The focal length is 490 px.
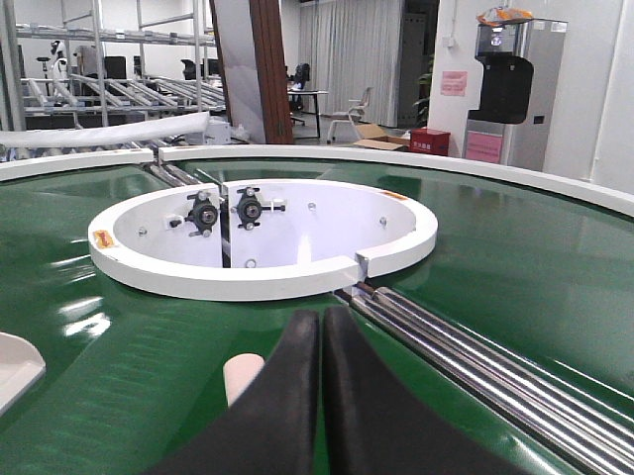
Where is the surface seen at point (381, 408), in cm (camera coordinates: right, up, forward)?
(0.9, -2.8, 7.3)

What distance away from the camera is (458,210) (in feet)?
3.813

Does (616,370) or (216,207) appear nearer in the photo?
(616,370)

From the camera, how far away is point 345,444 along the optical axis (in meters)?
0.070

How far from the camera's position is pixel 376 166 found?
162.8cm

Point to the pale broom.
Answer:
(243, 376)

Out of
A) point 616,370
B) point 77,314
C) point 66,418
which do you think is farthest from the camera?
point 77,314

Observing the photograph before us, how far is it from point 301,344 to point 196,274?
1.963 feet

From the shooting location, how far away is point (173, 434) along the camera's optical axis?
0.439 metres

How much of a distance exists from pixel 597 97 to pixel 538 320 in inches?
124.68

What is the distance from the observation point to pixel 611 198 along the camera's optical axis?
1.201 meters

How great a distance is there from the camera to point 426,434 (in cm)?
6.5

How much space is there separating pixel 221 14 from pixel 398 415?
2388mm

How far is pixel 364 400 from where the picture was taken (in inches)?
2.98

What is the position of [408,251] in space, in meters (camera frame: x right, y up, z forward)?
(0.145, -0.050, 0.784)

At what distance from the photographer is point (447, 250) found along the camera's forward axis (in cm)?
90.3

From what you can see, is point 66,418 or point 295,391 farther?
point 66,418

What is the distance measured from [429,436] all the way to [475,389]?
494 mm
